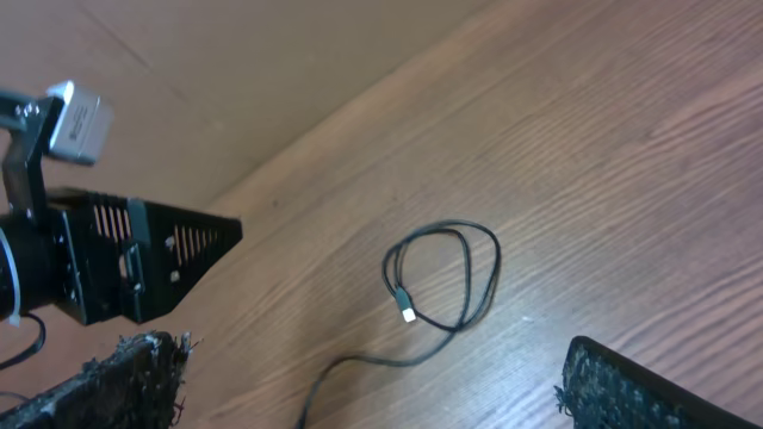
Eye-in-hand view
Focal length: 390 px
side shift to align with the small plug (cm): right 2.6
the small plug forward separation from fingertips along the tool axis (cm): 31.6
